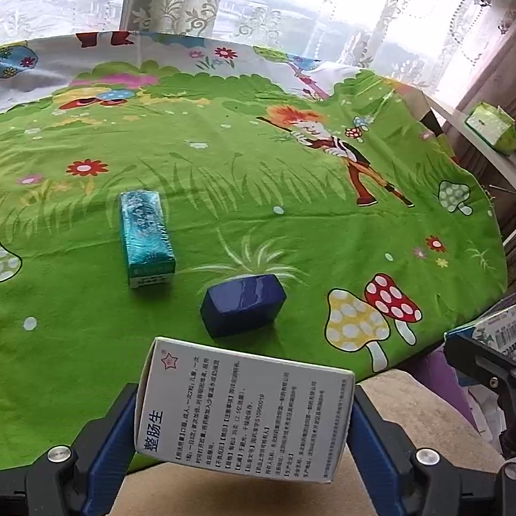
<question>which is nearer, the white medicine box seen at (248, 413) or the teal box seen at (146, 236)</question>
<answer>The white medicine box</answer>
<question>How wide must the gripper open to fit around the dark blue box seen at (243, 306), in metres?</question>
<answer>0.036 metres</answer>
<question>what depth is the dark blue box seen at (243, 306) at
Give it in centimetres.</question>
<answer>19.7 centimetres</answer>
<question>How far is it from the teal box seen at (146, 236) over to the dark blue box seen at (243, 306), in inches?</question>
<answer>3.1 inches</answer>
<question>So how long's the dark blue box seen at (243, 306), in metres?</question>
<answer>0.054 metres</answer>
